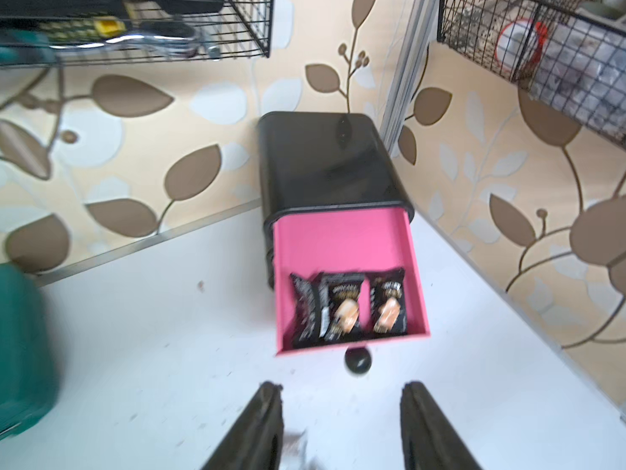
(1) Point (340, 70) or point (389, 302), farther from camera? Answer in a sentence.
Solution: The more distant is point (340, 70).
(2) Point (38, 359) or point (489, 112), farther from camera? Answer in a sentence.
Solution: The more distant is point (489, 112).
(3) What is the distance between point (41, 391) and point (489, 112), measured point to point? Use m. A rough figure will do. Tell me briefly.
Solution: ~0.72 metres
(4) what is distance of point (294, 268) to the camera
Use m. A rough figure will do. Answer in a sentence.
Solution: I'd estimate 0.34 metres.
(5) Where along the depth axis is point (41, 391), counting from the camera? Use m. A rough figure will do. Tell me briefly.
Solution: Maybe 0.34 metres.
